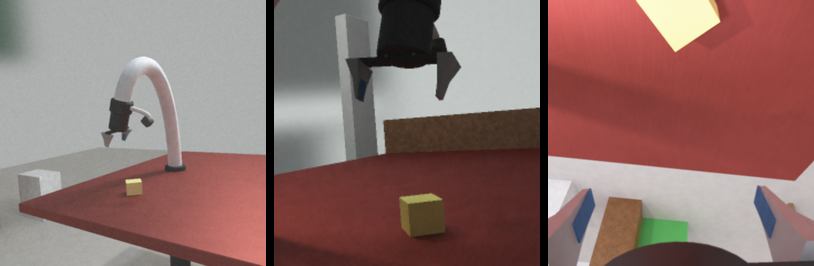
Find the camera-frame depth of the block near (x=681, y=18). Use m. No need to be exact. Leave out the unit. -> 0.17
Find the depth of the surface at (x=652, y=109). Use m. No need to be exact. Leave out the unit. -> 0.30
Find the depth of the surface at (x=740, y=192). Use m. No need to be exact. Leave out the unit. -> 1.82
